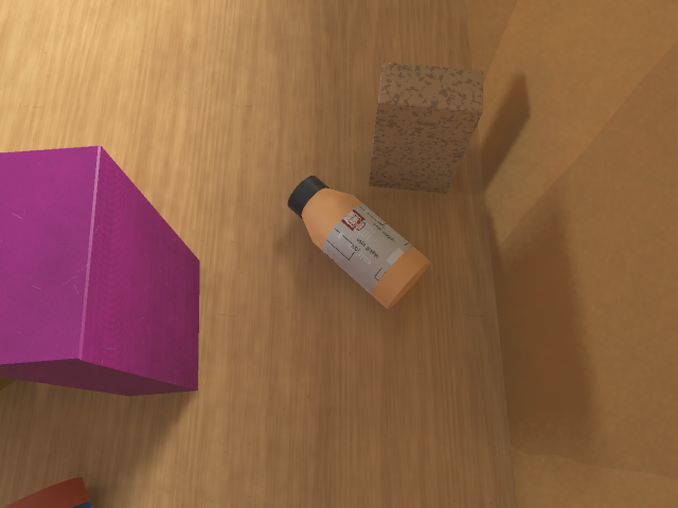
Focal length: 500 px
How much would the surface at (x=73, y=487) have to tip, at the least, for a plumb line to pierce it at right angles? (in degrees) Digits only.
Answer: 78
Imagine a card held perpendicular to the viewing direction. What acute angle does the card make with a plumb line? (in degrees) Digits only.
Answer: 71
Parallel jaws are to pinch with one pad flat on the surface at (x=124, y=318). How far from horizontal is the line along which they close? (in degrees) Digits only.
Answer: 0
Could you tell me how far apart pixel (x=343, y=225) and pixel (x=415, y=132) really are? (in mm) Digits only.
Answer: 75
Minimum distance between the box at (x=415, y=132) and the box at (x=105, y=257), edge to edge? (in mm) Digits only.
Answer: 140
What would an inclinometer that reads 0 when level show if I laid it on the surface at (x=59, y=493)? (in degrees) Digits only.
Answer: 57
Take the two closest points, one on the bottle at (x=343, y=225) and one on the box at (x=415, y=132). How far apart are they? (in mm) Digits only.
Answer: 24
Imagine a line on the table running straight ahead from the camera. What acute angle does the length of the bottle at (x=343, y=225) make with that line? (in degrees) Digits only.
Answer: 45
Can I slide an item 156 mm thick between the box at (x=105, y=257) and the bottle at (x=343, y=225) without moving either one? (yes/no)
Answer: No
